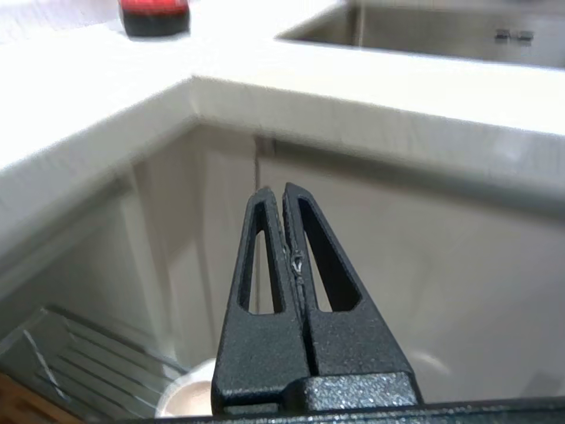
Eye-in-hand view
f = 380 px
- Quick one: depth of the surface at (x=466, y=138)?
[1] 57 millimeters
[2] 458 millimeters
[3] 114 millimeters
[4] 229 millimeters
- 4
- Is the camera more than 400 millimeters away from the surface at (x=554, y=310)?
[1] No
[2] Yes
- 1
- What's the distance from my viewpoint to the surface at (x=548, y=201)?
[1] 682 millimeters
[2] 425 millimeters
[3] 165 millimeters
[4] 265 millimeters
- 4
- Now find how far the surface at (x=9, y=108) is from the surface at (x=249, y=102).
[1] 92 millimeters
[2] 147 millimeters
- 2
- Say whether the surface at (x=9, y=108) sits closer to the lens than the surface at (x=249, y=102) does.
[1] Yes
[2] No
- 1
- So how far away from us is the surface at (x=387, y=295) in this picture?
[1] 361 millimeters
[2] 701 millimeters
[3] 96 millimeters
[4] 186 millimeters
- 1
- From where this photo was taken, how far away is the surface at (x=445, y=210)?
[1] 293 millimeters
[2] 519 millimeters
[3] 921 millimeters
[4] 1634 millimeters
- 1
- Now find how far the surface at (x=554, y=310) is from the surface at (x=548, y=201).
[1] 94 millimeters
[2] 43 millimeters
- 1
